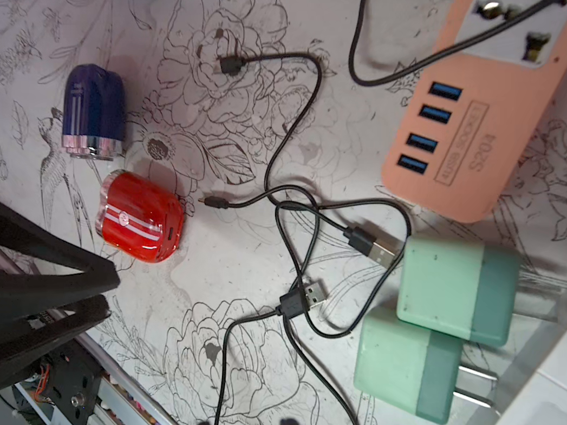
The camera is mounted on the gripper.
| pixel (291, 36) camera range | 23.6 cm |
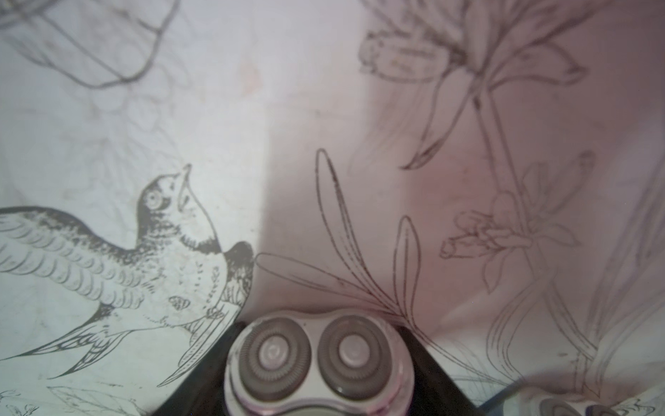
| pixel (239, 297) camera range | 8.5 cm |
